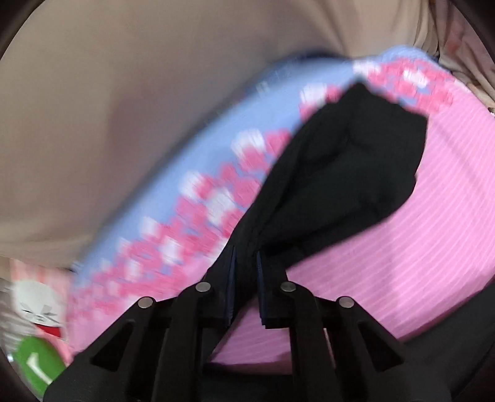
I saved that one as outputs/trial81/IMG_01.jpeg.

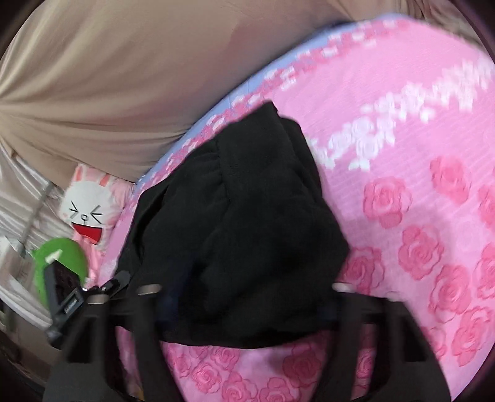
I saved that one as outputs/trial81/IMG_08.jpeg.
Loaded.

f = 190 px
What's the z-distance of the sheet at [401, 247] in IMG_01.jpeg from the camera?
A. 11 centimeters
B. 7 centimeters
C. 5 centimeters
A

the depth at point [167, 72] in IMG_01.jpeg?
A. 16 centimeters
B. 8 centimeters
A

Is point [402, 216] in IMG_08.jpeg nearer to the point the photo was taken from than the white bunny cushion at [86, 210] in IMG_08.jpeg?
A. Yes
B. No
A

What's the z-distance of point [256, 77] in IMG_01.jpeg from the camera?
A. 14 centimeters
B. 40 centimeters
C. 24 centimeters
C

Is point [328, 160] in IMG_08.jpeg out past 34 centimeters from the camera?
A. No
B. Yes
A

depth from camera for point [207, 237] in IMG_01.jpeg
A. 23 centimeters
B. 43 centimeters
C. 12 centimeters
A

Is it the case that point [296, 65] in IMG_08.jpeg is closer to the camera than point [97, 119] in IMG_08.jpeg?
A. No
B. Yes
B

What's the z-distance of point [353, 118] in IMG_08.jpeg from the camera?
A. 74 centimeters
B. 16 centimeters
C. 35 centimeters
B

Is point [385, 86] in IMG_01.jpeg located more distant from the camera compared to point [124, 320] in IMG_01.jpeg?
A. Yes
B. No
A

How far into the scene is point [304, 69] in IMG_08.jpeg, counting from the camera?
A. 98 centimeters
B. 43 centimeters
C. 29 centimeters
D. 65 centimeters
C

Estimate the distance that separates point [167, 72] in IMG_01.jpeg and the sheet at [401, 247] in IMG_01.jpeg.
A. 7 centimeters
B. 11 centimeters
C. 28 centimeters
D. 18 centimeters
C

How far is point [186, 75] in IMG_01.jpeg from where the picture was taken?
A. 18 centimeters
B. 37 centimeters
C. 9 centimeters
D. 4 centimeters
A

